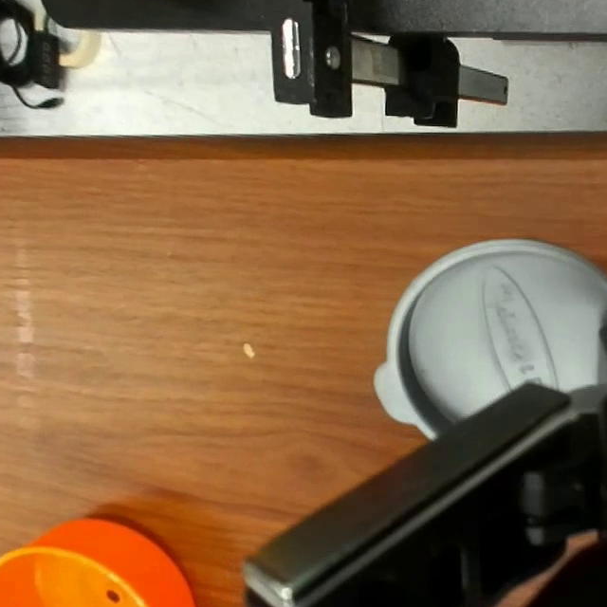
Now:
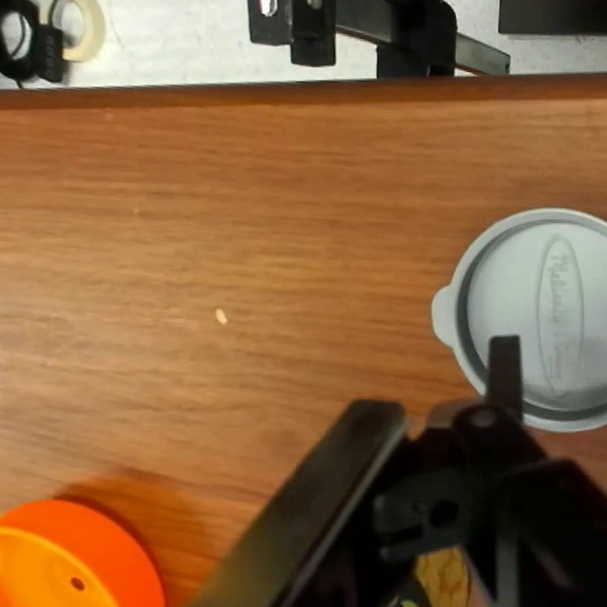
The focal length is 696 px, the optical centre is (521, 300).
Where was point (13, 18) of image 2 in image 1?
[9, 24]
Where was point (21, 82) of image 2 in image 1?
[20, 92]
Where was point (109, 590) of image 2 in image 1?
[143, 599]
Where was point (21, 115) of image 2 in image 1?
[57, 163]
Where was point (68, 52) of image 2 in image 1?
[65, 58]
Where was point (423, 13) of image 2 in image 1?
[429, 57]
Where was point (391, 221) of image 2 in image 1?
[407, 266]
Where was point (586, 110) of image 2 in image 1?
[586, 170]
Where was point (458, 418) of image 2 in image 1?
on the gripper
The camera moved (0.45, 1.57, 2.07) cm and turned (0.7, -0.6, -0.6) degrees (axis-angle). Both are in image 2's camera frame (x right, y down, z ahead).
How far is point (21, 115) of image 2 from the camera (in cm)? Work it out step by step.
Match in image 1: (57, 163)
Lens distortion: small
With the camera's turn undone = (57, 163) rotated by (-0.7, 0.6, 0.6) degrees = (70, 168)
Shift in y = 168 - 115 = 53 px
Pixels from centre = 168 - 300 = -132 px
Depth = (focal length × move down - pixels from centre × move ahead) / shift = (696 × 1.57 - (-132) × 2.07) / 53 = (1092.72 - (-273.24)) / 53 = 1365.96 / 53 = 25.8 cm
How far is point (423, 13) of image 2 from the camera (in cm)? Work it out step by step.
Match in image 1: (429, 57)
Lens distortion: small
With the camera's turn undone = (429, 57) rotated by (-0.7, 0.6, 0.6) degrees = (439, 66)
Shift in y = 66 - 13 = 53 px
Pixels from centre = 66 - 300 = -234 px
Depth = (focal length × move down - pixels from centre × move ahead) / shift = (696 × 1.57 - (-234) × 2.07) / 53 = (1092.72 - (-484.38)) / 53 = 1577.1 / 53 = 29.8 cm
